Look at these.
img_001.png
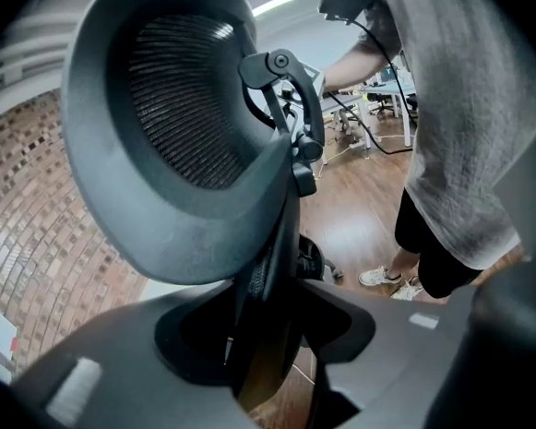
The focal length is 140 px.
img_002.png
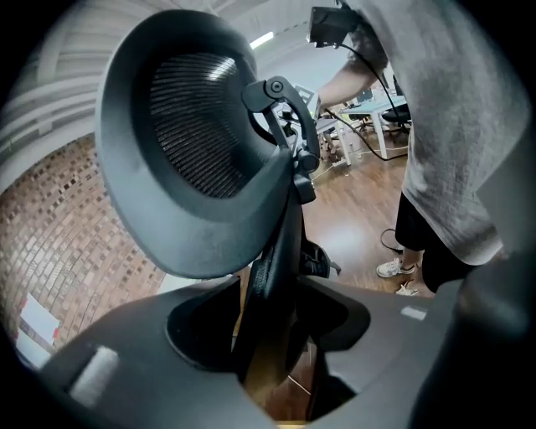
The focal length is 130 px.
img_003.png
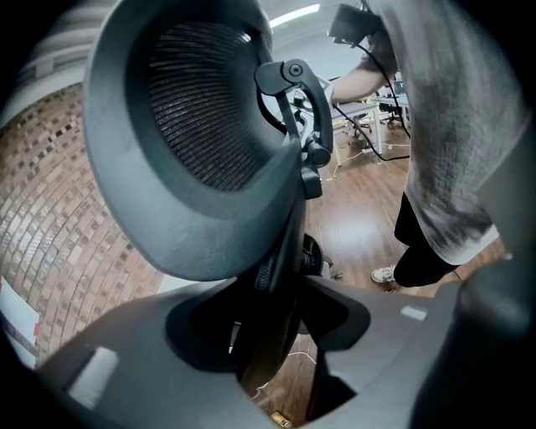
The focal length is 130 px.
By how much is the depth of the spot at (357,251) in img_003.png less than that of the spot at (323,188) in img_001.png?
679 millimeters
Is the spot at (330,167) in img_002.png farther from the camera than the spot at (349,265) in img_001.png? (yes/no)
yes
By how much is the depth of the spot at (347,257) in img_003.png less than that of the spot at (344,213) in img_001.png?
310 millimeters
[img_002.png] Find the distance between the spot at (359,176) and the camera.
1406 millimeters
